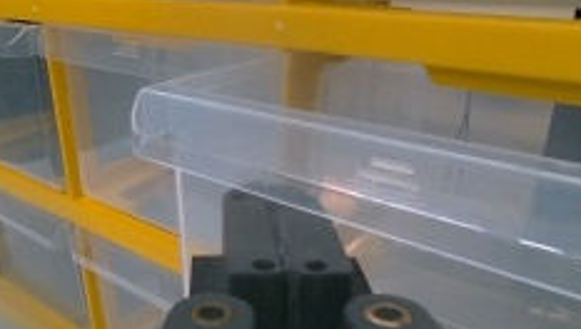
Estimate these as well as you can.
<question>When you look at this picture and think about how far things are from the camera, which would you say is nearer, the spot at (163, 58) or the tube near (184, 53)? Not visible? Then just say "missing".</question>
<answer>missing</answer>
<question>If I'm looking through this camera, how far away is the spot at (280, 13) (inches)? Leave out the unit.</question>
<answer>5.9</answer>
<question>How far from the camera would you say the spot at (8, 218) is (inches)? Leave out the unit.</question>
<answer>11.0</answer>
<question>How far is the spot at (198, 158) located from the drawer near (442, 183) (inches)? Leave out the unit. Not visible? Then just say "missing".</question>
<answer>2.6</answer>
